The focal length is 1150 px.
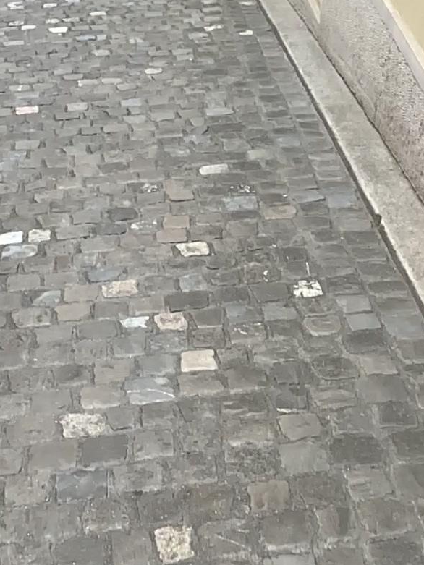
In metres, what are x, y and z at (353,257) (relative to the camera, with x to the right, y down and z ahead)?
(0.38, -0.07, 3.11)

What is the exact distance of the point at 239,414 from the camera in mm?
2445

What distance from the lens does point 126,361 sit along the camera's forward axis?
2667 millimetres

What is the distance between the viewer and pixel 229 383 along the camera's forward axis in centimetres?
256

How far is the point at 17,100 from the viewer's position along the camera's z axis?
4530mm

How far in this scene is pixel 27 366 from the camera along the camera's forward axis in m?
2.66

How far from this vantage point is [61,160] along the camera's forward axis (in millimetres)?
3902

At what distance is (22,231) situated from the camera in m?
3.36

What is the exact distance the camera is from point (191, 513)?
2154mm

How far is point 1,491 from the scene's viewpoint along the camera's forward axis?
2.24 metres
